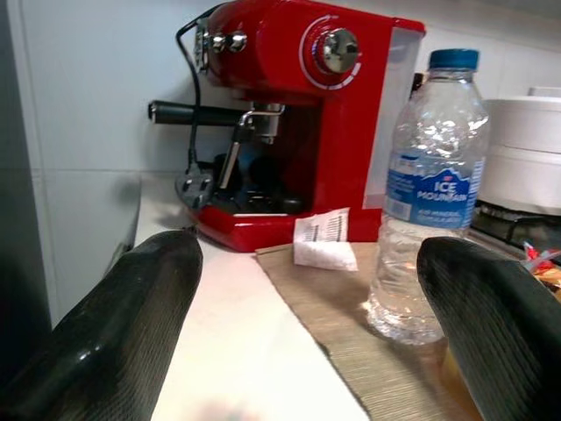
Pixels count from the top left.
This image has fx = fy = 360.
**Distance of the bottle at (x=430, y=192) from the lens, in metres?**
0.232 m

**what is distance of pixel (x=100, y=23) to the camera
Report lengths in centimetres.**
48.3 cm

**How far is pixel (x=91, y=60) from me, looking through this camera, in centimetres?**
49.3 cm

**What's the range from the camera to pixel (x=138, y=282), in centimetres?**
6.7 cm

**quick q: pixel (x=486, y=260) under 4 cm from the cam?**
no

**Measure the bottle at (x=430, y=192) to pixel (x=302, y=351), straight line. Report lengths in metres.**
0.143 m

